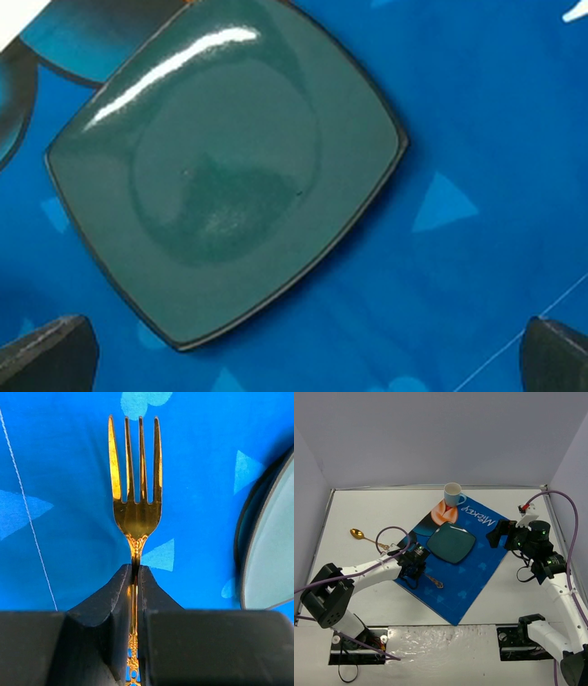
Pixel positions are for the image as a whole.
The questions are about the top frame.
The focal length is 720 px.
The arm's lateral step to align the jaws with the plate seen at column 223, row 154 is 4.7 centimetres to the left.
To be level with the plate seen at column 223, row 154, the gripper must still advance 21.9 centimetres.
